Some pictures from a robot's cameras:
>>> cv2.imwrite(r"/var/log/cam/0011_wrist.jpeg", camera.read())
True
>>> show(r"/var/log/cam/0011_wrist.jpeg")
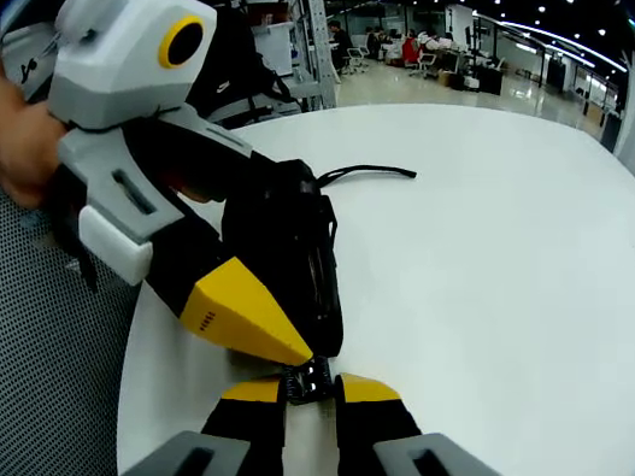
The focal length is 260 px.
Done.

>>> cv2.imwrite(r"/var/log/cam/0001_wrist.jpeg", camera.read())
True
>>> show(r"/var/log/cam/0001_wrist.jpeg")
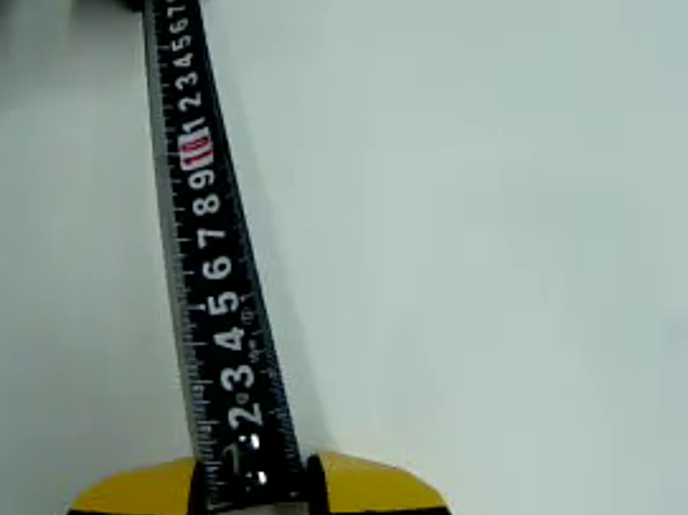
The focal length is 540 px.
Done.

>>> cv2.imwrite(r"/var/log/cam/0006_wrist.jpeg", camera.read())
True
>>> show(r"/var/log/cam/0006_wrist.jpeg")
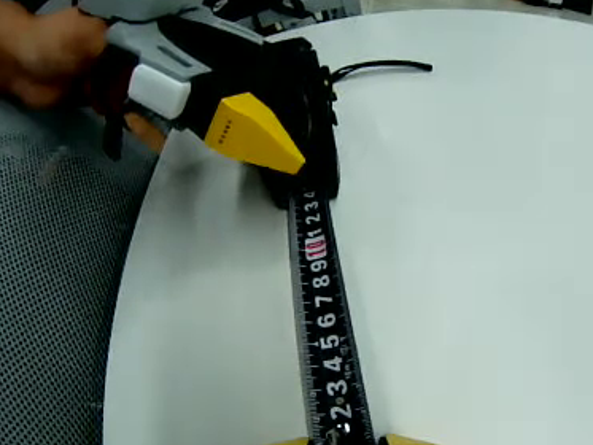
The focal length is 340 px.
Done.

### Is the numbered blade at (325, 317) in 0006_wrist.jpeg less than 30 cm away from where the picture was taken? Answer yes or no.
Yes

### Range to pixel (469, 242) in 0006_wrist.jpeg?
I'd say 15.9 cm.

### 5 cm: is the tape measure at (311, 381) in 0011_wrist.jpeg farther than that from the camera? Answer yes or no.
Yes

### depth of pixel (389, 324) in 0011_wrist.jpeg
Its depth is about 14.0 cm.

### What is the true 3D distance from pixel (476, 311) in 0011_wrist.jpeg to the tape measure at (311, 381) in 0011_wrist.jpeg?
Estimated: 11.2 cm.

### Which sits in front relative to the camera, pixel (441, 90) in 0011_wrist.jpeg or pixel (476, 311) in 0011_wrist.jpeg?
Pixel (476, 311) in 0011_wrist.jpeg, I think.

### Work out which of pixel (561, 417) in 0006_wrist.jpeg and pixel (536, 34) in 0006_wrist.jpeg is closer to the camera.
Pixel (561, 417) in 0006_wrist.jpeg is nearer.

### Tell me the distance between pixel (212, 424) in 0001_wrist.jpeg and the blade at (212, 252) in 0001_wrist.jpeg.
approx 4.7 cm

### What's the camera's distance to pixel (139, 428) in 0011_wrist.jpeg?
Approximately 9.7 cm.

